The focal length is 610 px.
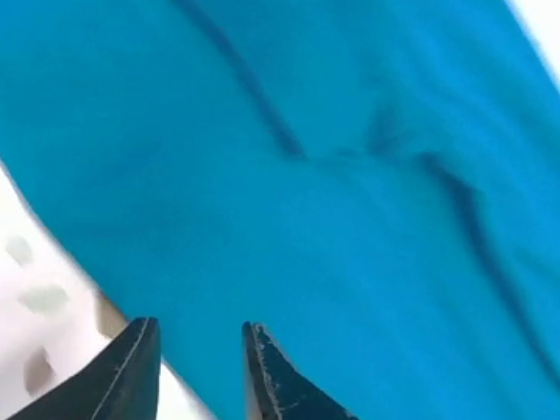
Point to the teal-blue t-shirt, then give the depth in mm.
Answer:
[317, 86], 211 mm

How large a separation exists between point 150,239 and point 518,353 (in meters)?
0.180

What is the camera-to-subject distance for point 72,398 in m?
0.090

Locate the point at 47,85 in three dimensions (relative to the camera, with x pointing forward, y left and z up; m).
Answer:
(0.186, 0.073, 0.039)

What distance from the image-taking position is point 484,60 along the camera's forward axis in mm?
273

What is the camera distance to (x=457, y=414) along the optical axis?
0.872 ft

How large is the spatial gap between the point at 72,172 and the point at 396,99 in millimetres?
130

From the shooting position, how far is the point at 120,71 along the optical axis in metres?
0.196

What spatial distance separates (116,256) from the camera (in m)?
0.198

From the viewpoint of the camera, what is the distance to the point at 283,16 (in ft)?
0.686

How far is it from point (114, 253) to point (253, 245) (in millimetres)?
50

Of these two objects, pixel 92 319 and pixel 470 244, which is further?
pixel 470 244

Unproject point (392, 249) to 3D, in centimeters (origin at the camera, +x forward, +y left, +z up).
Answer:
(25.0, -4.5, -1.6)

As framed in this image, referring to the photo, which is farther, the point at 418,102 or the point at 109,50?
the point at 418,102

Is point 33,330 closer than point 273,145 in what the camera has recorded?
Yes

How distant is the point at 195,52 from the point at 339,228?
8.6 centimetres

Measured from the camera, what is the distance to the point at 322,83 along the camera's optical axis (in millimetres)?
212

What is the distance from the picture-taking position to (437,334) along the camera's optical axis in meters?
0.262
